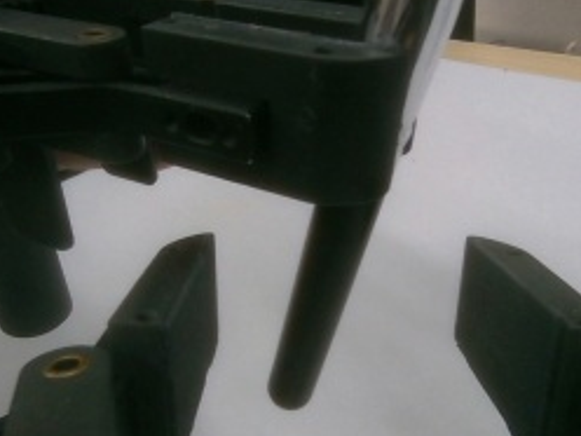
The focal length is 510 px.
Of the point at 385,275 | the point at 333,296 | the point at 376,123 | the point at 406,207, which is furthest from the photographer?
the point at 406,207

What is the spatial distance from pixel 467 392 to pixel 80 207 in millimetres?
329

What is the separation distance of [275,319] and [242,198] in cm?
12.9

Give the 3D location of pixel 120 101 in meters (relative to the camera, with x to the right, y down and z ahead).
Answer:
(-0.021, -0.014, 0.064)

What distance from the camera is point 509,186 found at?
314 mm

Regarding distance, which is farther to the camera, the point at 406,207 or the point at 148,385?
the point at 406,207

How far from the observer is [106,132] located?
0.216ft

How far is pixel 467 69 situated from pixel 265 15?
0.445 metres

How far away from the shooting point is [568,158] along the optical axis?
325 millimetres

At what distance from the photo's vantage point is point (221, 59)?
0.196 feet

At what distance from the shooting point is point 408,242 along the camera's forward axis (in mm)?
290

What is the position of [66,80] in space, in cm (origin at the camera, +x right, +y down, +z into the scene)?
(-2.8, -1.7, 6.3)

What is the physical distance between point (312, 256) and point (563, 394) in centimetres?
4.9

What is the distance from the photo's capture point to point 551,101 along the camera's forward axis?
390 millimetres

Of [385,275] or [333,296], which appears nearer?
[333,296]

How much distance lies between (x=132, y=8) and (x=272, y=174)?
0.139 ft

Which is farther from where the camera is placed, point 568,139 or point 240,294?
point 568,139

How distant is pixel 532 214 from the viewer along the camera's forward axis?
287 mm

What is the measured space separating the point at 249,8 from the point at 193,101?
22 mm

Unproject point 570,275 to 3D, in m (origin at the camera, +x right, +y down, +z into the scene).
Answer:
(0.136, 0.028, 0.244)

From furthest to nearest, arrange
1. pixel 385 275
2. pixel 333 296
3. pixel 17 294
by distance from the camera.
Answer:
pixel 385 275 → pixel 17 294 → pixel 333 296

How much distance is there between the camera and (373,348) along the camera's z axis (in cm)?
23.4

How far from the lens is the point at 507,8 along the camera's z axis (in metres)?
2.422
